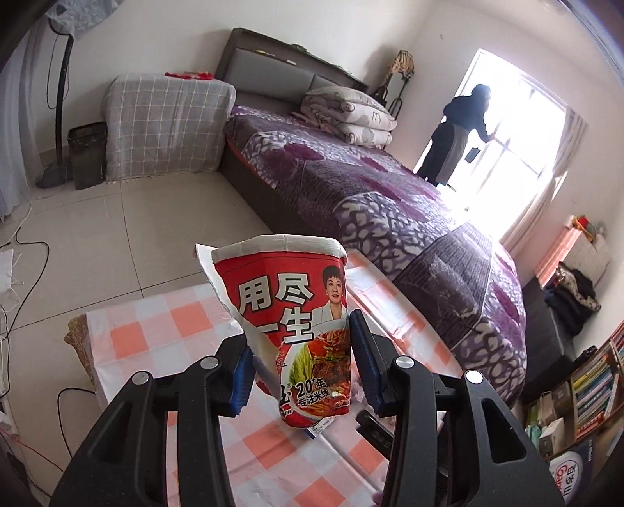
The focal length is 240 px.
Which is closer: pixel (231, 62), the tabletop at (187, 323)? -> tabletop at (187, 323)
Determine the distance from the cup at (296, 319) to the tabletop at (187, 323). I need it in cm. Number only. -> 31.1
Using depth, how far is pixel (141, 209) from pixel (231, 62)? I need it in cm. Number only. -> 106.4
